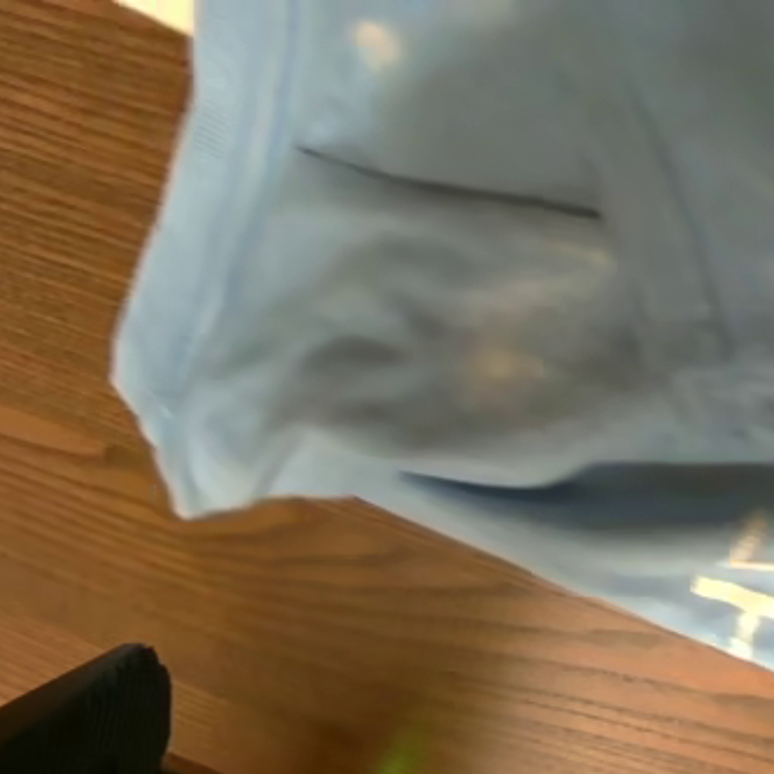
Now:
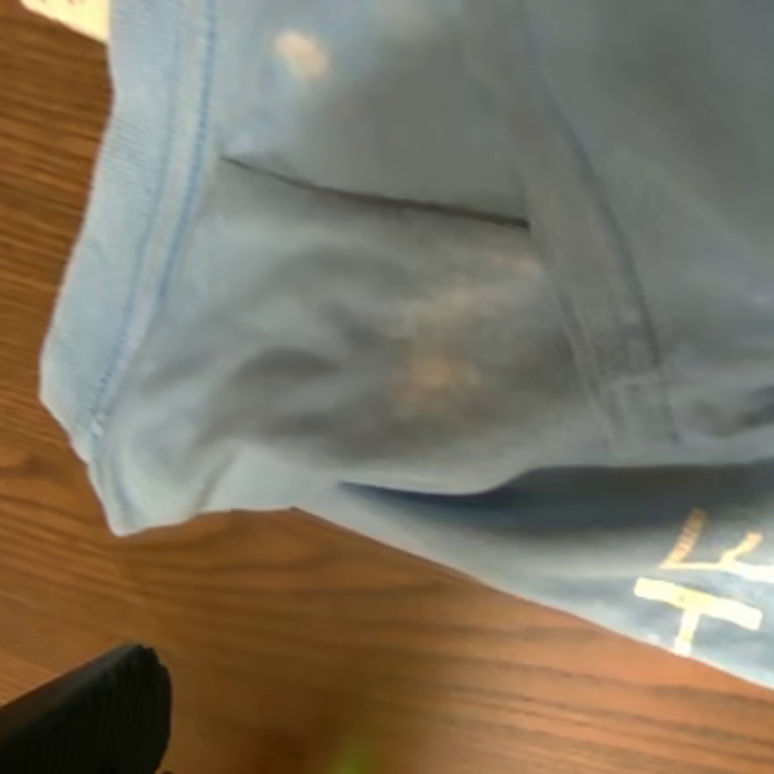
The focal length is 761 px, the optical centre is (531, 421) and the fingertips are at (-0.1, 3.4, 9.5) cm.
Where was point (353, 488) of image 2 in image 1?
[412, 478]
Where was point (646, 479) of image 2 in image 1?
[711, 476]
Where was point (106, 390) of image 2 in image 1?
[176, 375]
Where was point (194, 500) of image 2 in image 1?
[257, 485]
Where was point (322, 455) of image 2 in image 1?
[384, 444]
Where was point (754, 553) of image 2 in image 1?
out of view
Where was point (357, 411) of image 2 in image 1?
[421, 400]
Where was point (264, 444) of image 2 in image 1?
[328, 431]
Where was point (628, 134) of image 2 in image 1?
[706, 126]
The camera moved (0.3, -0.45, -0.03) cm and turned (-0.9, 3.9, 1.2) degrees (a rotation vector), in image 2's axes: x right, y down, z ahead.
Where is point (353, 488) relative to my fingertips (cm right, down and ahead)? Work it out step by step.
Same point in image 1: (412, 478)
Lens distortion: small
With the camera's turn undone = (412, 478) rotated by (0.9, -3.9, -1.2) degrees = (360, 470)
Shift in y = 470 - 488 = -18 px
Pixels from centre = 470 - 421 = 49 px
Depth = (focal length * move down - pixels from centre * move ahead) / shift = (761 * (-0.45) - 49 * (-0.03)) / (-18) = (-342.45 - (-1.47)) / (-18) = -340.98 / (-18) = 18.9 cm
Right of the camera = (x - centre x) * depth / focal length = (353 - 531) * 18.9 / 761 = -4.4 cm
Down from the camera = (y - centre y) * depth / focal length = (488 - 421) * 18.9 / 761 = 1.7 cm
From the fingertips = (right, down, depth) - fingertips = (-4.4, 1.7, 18.9) - (-0.1, 3.4, 9.5) = (-4.3, -1.7, 9.4) cm
Between the fingers? no
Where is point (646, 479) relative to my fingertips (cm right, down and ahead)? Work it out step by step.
Same point in image 1: (711, 476)
Lens distortion: small
With the camera's turn undone = (711, 476) rotated by (0.9, -3.9, -1.2) degrees = (658, 460)
Shift in y = 460 - 479 = -19 px
Pixels from centre = 460 - 421 = 39 px
Depth = (focal length * move down - pixels from centre * move ahead) / shift = (761 * (-0.45) - 39 * (-0.03)) / (-19) = (-342.45 - (-1.17)) / (-19) = -341.28 / (-19) = 18.0 cm
Right of the camera = (x - centre x) * depth / focal length = (646 - 531) * 18.0 / 761 = 2.7 cm
Down from the camera = (y - centre y) * depth / focal length = (479 - 421) * 18.0 / 761 = 1.4 cm
From the fingertips = (right, down, depth) - fingertips = (2.7, 1.4, 18.0) - (-0.1, 3.4, 9.5) = (2.8, -2.0, 8.5) cm
Between the fingers? no
